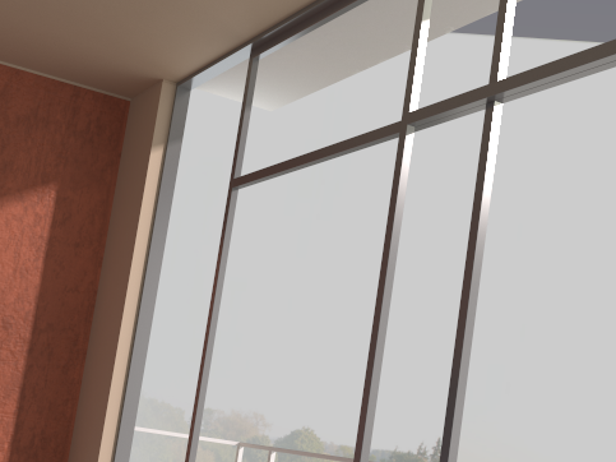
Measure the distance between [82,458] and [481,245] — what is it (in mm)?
3655

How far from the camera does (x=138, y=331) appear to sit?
6.60 metres

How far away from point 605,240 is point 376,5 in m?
18.6

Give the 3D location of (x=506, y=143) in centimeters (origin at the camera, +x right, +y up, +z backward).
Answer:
(415, 181, -2379)

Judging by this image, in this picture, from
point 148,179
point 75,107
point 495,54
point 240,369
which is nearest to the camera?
point 495,54

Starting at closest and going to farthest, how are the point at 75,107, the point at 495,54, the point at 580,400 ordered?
the point at 495,54 < the point at 75,107 < the point at 580,400

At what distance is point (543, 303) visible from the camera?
902 inches

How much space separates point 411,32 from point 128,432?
9.15 ft

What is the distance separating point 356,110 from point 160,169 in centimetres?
1801

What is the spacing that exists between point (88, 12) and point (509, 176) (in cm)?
1845

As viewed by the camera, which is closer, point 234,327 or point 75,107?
point 75,107

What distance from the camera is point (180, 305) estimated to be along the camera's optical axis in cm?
2435

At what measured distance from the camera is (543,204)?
919 inches

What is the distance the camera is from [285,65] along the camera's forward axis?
6.33 metres

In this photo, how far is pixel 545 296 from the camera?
22.9 meters

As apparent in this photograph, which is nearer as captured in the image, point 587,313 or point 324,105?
point 587,313

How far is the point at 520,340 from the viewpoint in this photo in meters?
22.8

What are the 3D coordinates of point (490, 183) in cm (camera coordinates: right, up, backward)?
(63, 16, -393)

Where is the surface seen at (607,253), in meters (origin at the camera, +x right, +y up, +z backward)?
(6.06, -0.46, -22.90)

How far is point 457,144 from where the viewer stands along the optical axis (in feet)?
78.7

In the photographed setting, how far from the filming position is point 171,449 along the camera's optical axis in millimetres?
23692

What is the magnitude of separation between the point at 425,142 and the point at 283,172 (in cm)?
1894

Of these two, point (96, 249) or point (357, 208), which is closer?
point (96, 249)
